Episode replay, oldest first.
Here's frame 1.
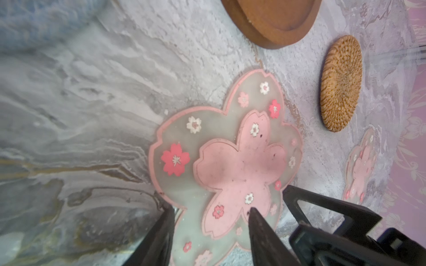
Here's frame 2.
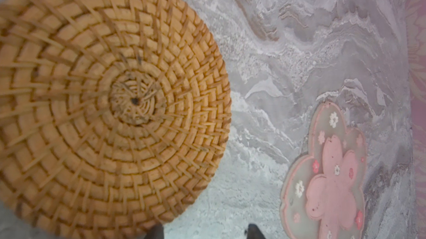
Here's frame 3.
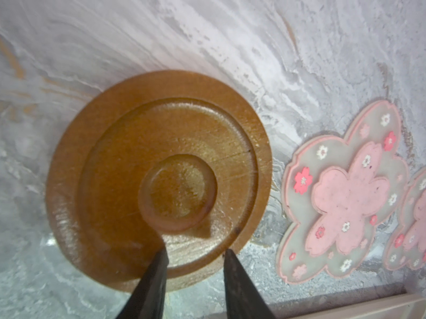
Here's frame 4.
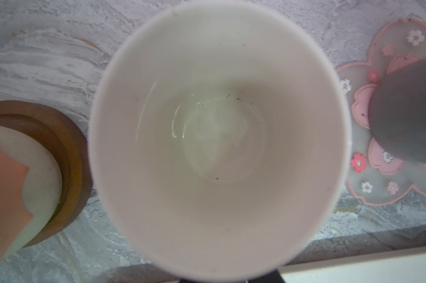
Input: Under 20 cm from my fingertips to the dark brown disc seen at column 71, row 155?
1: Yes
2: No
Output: 1
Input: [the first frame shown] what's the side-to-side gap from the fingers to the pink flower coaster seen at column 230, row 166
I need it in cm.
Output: 1.6 cm right
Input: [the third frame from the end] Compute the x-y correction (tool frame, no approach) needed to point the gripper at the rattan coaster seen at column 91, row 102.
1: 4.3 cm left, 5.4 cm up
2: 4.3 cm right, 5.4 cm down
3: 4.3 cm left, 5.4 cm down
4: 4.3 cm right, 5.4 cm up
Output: 1
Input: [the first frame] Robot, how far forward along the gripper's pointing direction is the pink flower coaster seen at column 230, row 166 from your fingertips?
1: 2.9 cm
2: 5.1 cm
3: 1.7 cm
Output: 1
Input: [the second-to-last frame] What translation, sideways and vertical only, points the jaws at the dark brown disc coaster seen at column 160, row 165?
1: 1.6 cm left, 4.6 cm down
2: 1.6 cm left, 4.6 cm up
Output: 2
